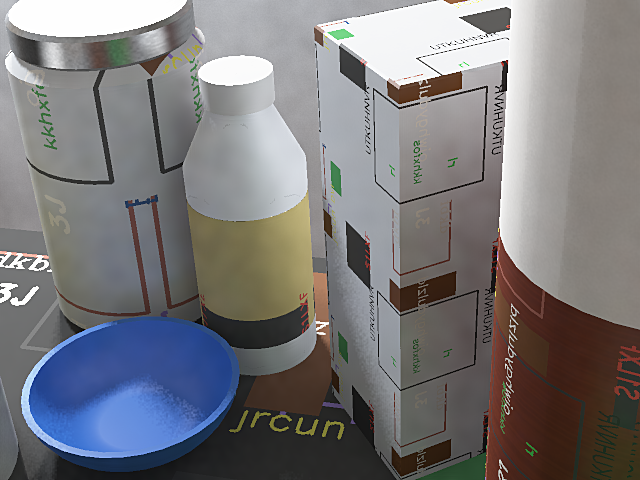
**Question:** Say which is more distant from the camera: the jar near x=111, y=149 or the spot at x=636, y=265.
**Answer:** the jar near x=111, y=149

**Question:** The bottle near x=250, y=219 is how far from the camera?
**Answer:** 41.9 cm

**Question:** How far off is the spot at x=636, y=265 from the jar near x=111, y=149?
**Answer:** 26.4 cm

